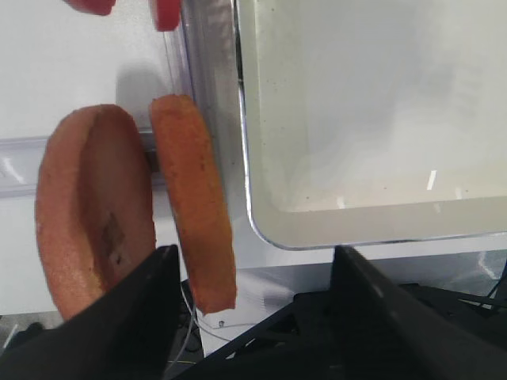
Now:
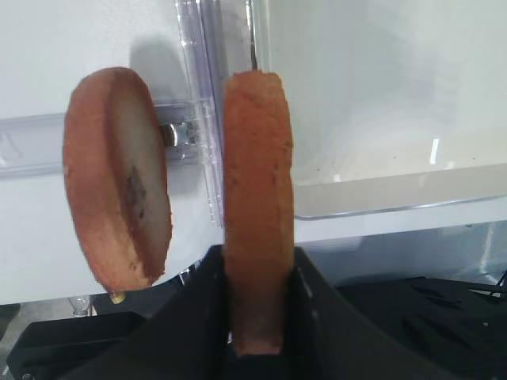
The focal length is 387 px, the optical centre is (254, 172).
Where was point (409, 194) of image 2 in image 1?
[399, 225]
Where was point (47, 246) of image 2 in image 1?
[33, 264]
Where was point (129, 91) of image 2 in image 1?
[110, 131]
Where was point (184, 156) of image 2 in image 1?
hidden
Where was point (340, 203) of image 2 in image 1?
[328, 233]
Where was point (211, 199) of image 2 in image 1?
hidden
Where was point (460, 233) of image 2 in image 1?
hidden
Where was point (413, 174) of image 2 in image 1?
[404, 204]
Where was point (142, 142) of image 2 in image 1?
[123, 181]
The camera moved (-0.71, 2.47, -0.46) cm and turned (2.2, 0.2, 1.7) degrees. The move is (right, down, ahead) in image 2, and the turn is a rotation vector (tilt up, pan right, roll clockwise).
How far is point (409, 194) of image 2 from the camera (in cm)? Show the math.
Match in image 1: (399, 225)
Lens distortion: small
Corrected for the turn = (399, 225) rotated by (-2.2, -0.2, -1.7) degrees = (400, 236)
Shift in y = 236 - 194 = 42 px
Pixels from centre = 236 - 172 = 64 px
Depth = (focal length * move down - pixels from centre * move ahead) / shift = (387 * 2.47 - 64 * (-0.46)) / 42 = (955.89 - (-29.44)) / 42 = 985.33 / 42 = 23.5 cm
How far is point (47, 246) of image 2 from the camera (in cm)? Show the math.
Match in image 1: (33, 264)
Lens distortion: small
Corrected for the turn = (33, 264) rotated by (-2.2, -0.2, -1.7) degrees = (32, 287)
Shift in y = 287 - 246 = 41 px
Pixels from centre = 287 - 172 = 115 px
Depth = (focal length * move down - pixels from centre * move ahead) / shift = (387 * 2.47 - 115 * (-0.46)) / 41 = (955.89 - (-52.9)) / 41 = 1008.79 / 41 = 24.6 cm
